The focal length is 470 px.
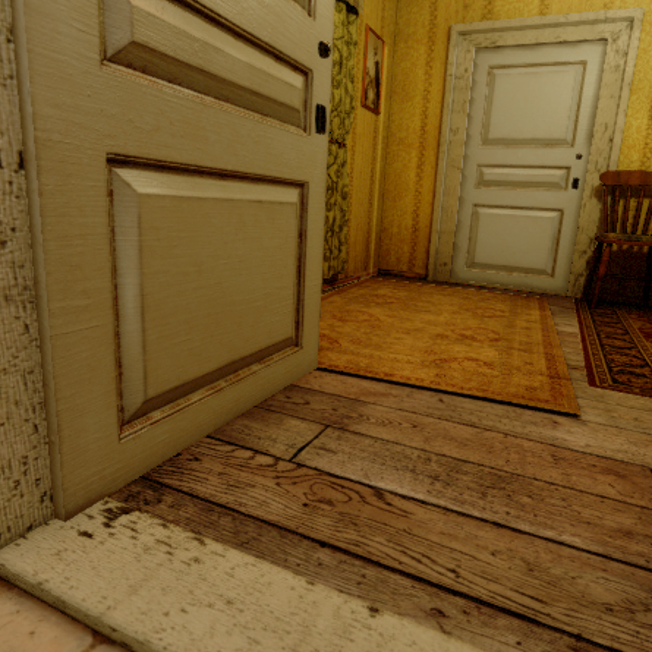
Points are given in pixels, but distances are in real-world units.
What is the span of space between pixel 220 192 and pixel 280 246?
34 cm

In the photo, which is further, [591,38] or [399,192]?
[399,192]

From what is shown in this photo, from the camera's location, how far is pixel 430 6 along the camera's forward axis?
4198 mm

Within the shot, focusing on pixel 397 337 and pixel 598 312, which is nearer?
pixel 397 337

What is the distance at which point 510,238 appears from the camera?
4.35 m

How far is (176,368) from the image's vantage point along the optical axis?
1.22 metres

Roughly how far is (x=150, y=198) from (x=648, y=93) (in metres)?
4.26

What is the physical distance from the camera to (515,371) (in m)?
2.06

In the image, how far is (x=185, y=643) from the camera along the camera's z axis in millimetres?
745

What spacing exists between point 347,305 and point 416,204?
1.90m

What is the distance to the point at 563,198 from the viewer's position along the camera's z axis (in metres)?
4.08

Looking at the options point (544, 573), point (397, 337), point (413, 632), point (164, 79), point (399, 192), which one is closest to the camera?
point (413, 632)

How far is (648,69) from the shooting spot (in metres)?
3.57

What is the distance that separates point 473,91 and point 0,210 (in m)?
4.39

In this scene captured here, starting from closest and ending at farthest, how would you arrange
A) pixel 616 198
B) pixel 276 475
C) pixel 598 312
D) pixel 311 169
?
1. pixel 276 475
2. pixel 311 169
3. pixel 598 312
4. pixel 616 198

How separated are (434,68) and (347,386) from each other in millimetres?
3733

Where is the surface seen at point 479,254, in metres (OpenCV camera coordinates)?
(1.52, -0.71, 4.51)

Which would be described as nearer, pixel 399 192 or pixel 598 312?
pixel 598 312

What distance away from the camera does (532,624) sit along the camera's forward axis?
819 millimetres

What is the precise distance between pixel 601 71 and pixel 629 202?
45.5 inches

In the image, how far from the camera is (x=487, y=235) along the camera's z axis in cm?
444

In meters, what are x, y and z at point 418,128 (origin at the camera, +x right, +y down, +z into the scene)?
(0.91, -1.94, 4.47)

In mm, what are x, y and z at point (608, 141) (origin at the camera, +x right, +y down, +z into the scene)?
(2405, -1568, 3788)
